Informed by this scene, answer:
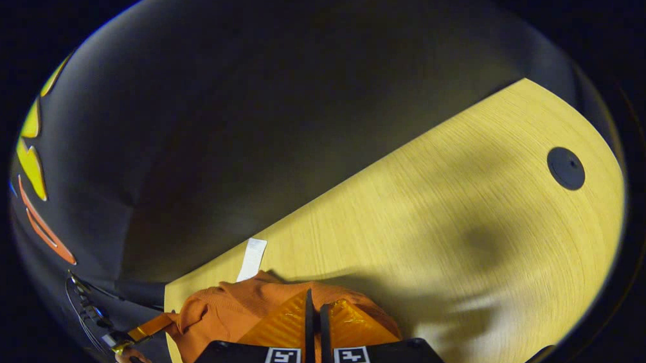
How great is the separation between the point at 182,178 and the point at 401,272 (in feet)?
0.716

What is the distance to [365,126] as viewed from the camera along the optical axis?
0.627 ft

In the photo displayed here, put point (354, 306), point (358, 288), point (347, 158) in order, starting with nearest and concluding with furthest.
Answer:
point (354, 306) → point (358, 288) → point (347, 158)

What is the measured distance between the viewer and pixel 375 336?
7.1 cm

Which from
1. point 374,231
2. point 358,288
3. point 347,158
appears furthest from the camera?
point 347,158

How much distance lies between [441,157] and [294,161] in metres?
0.153

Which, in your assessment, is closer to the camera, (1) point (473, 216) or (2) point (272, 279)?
(1) point (473, 216)

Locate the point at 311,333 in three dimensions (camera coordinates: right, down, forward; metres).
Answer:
(-0.005, 0.084, 0.076)

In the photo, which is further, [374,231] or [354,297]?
[374,231]

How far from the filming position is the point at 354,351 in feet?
0.182

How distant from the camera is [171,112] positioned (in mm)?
111

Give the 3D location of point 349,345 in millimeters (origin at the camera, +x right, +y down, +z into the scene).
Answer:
(13, 83, 64)

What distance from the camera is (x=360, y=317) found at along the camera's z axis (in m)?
0.090

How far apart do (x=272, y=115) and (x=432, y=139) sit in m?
0.172

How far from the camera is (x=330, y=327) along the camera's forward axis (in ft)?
0.267

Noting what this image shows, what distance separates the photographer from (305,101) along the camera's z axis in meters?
0.151

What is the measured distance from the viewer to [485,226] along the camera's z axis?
128mm

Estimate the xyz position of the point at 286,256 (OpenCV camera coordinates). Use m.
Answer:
(-0.044, 0.102, 0.232)

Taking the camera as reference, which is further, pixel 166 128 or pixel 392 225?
pixel 392 225

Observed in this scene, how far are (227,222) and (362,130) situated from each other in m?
0.204

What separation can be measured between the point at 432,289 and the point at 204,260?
1.190ft

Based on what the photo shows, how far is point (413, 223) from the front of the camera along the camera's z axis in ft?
0.559

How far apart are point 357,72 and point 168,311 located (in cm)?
66.9
